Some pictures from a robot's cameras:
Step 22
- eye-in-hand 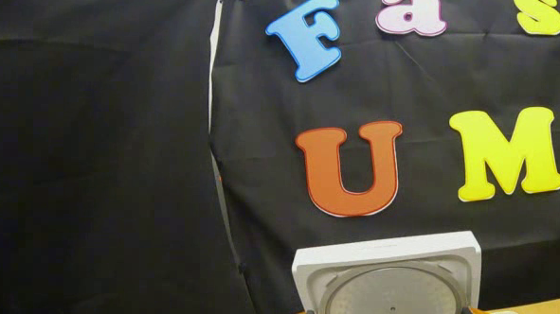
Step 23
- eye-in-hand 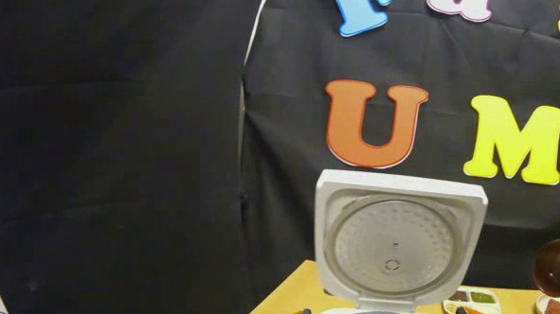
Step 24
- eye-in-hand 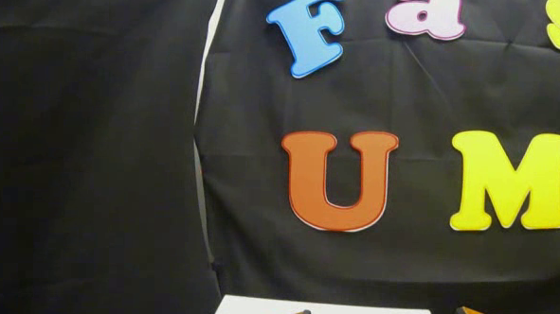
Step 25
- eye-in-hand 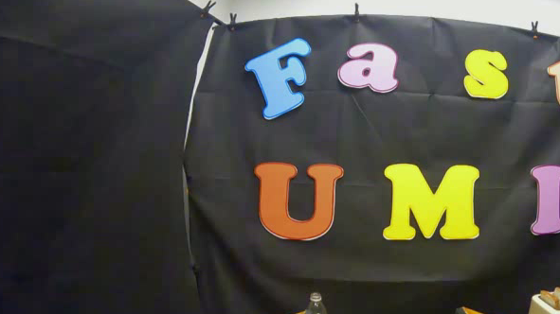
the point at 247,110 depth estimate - 1.217 meters
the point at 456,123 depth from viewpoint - 0.950 meters
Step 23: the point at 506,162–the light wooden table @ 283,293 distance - 0.799 meters
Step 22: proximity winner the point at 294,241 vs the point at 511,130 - the point at 511,130
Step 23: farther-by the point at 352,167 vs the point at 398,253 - 0.550 meters
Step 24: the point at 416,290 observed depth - 0.673 meters
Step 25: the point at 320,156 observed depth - 1.097 meters
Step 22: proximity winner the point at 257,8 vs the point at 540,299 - the point at 540,299
